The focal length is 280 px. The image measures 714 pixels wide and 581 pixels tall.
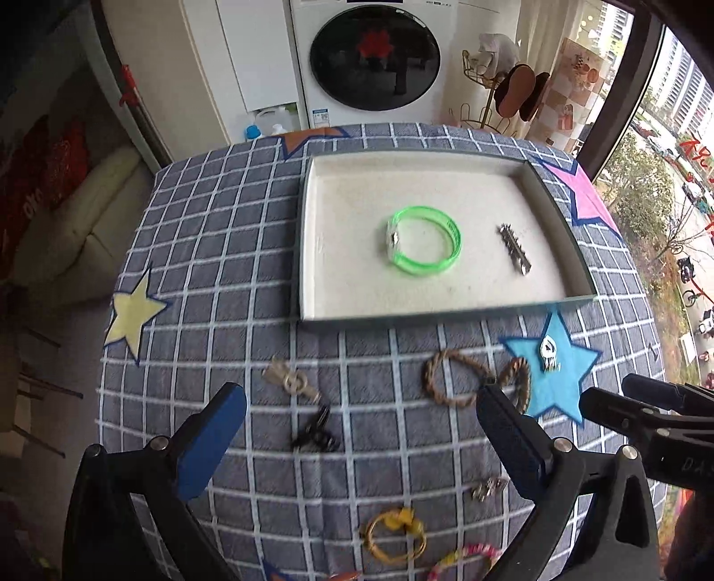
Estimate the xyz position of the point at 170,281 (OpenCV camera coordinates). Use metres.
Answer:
(-0.224, -0.029, 0.270)

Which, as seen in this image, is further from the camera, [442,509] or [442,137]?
[442,137]

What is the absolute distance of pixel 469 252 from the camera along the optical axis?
266 mm

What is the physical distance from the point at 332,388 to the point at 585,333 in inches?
10.84

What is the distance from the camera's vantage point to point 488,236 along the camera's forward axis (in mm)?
275

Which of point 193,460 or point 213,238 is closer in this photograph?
point 193,460

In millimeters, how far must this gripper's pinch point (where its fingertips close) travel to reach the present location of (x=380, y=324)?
98

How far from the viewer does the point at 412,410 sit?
0.694 ft

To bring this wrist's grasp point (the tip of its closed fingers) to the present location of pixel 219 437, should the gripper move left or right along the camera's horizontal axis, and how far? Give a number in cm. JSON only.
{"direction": "left", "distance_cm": 5.0}

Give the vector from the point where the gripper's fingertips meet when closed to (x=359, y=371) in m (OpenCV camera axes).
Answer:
(0.000, 0.020, 0.096)

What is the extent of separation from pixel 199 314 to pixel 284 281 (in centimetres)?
9.9

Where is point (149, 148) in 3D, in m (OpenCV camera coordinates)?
(-0.791, -0.590, 0.680)

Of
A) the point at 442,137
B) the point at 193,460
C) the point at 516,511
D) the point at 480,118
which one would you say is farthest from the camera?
the point at 480,118

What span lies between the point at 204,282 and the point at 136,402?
0.159 meters

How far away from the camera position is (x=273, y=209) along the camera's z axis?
305 mm

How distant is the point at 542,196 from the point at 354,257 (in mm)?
260

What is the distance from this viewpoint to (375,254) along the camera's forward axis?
10.60 inches

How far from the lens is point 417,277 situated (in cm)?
25.7

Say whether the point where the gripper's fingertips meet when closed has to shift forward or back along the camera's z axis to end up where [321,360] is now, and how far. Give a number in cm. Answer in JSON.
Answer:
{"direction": "forward", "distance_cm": 10.0}

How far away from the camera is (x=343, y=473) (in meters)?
0.192

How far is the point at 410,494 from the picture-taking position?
0.596 feet

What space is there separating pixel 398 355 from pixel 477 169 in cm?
27.2

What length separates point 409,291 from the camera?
251mm

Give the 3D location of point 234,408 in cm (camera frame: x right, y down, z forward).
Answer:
(-4.9, 4.1, 9.6)

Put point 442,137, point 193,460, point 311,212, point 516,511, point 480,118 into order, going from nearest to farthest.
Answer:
1. point 193,460
2. point 516,511
3. point 311,212
4. point 442,137
5. point 480,118

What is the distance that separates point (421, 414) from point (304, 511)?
0.130 meters

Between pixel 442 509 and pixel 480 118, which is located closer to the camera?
pixel 442 509
